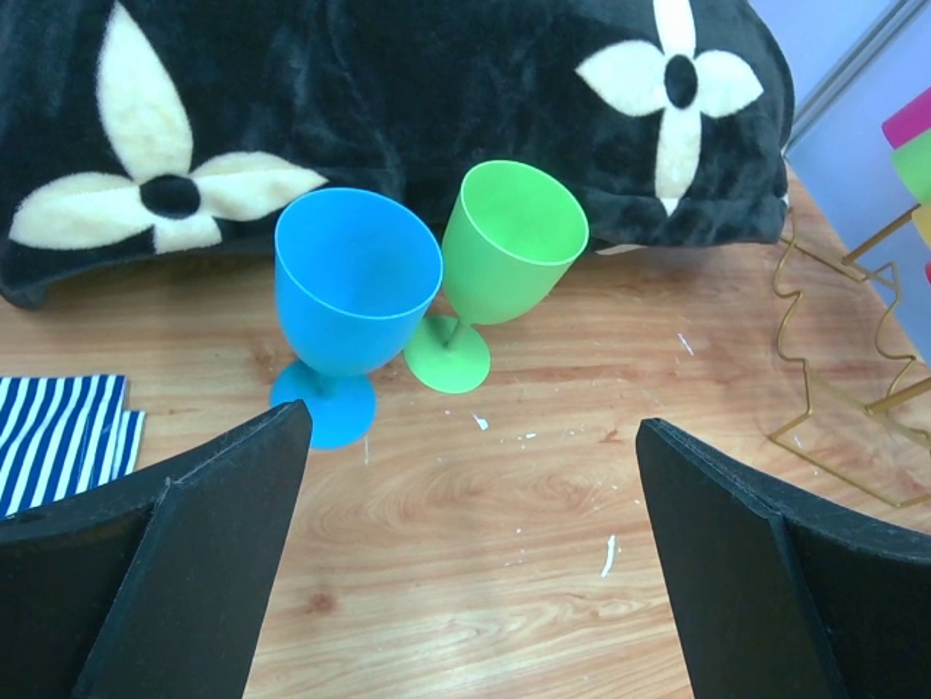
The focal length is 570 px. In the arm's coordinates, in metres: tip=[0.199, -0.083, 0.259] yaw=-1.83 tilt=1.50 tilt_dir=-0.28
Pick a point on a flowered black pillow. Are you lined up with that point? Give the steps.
Flowered black pillow: at (166, 124)
Spot straight below the gripper: (341, 613)
Error right in the image ≈ -0.149 m
Error up in the image ≈ 0.202 m
Image right, in the arm's axes = (cos(yaw), sin(yaw)) = (cos(-1.83), sin(-1.83)) = (-0.256, -0.967)
Image up, in the arm's axes = (-sin(yaw), cos(yaw)) = (0.967, -0.256)
Move = error right × image right + error up × image up = -0.149 × (-0.256, -0.967) + 0.202 × (0.967, -0.256) = (0.233, 0.092) m
Target = tip + move = (0.199, -0.083) + (0.233, 0.092) = (0.432, 0.009) m
Distance to move = √(0.233² + 0.092²) = 0.251 m
Lined up (within 0.02 m)? 0.251 ≥ 0.02, so no
